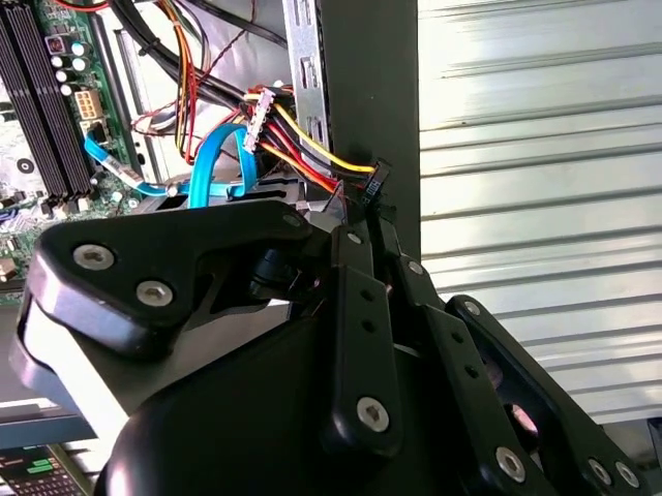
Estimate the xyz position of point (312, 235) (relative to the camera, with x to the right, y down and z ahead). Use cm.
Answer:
(-0.5, -0.3, 12.1)

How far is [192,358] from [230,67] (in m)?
0.29

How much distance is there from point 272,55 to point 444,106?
0.14 metres

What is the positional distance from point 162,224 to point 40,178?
0.32 metres

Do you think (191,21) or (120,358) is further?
(191,21)

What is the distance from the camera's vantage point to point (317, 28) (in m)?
0.16

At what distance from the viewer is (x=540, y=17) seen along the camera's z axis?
12.35 inches

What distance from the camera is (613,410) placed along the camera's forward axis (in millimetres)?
497

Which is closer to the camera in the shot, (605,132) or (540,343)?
(605,132)

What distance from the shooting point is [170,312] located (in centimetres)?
7.0

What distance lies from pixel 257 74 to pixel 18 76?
170 mm

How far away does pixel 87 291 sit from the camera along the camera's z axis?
0.216 ft

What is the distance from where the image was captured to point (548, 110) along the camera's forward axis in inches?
13.57

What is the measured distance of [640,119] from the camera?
351 mm

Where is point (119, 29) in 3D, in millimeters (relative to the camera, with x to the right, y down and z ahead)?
(-154, -159, 297)

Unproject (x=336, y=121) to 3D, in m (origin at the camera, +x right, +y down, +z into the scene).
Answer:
(0.003, -0.051, 0.167)

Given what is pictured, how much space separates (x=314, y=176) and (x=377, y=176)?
2.9 cm

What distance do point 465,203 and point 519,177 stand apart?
0.05m

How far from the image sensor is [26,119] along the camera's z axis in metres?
0.30

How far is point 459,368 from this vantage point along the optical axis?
8.4 cm

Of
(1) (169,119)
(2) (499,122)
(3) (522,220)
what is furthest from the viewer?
(3) (522,220)

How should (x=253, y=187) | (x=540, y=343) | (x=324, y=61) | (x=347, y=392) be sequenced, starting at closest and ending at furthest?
(x=347, y=392)
(x=324, y=61)
(x=253, y=187)
(x=540, y=343)

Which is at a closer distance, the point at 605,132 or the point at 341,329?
the point at 341,329
